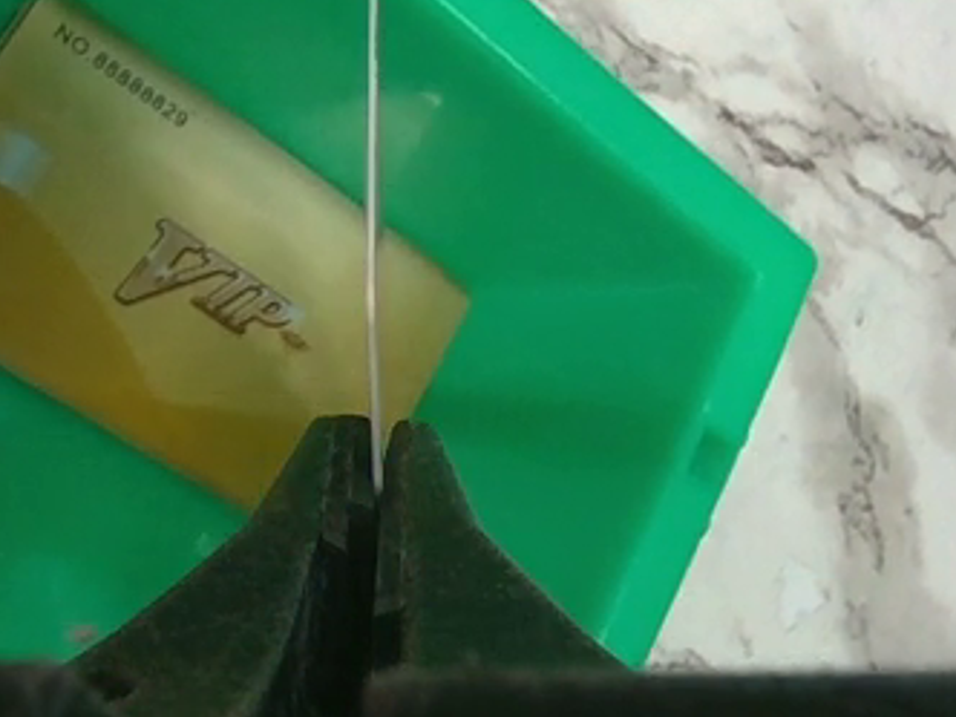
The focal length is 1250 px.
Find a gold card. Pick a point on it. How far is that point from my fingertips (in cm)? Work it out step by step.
Where the fingertips would meet: at (383, 445), depth ≈ 14.9 cm
Gold card: at (128, 249), depth ≈ 19.9 cm
Forward = object depth − fingertip depth = 19.9 − 14.9 = 5.0 cm
Right of the fingertips ≈ -4.3 cm
Down from the fingertips ≈ -2.5 cm
Distance = √(forward² + right² + down²) = √(5.0² + (-4.3)² + (-2.5)²) = 7.1 cm
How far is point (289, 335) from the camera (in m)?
0.213
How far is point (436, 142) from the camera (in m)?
0.185
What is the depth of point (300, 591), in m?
0.091
